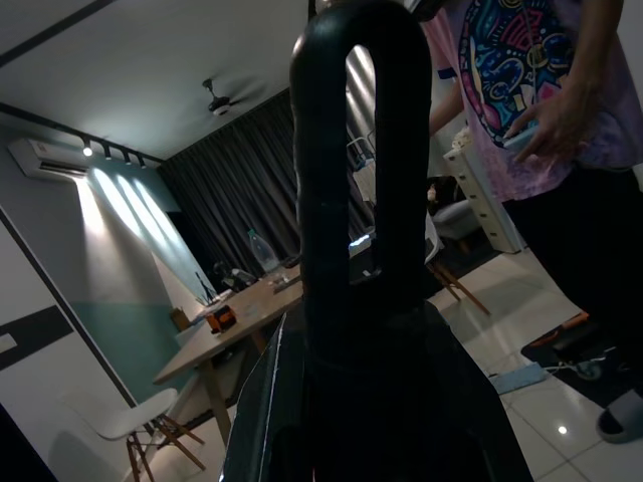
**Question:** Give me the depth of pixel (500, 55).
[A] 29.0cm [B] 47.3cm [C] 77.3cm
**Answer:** C

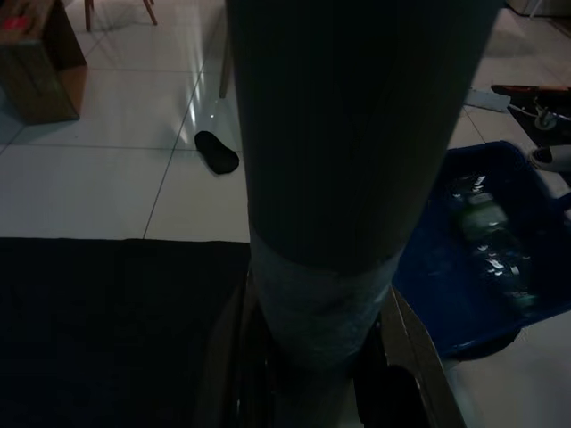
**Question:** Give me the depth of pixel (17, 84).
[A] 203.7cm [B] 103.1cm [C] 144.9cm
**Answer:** B

